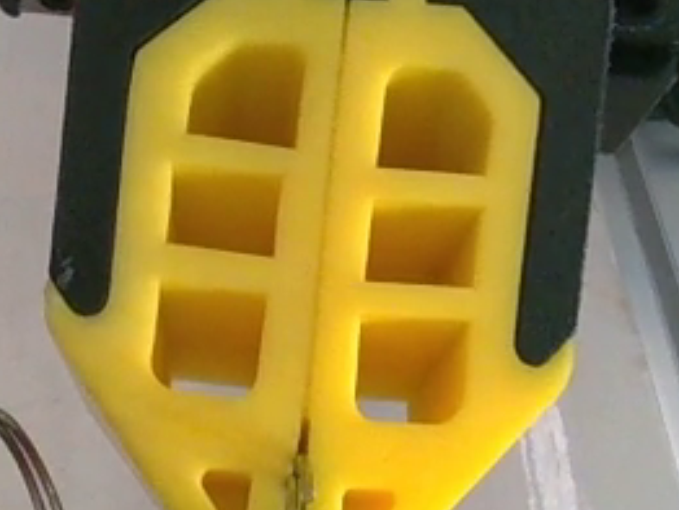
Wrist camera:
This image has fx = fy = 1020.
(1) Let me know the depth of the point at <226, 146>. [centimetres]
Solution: 9.9 cm
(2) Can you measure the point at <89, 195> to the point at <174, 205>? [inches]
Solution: 0.3 in
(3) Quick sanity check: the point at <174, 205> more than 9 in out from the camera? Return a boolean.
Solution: False
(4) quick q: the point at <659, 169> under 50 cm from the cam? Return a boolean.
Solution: True
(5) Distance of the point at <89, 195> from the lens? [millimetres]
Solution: 98 mm
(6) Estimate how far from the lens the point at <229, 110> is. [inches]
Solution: 4.2 in
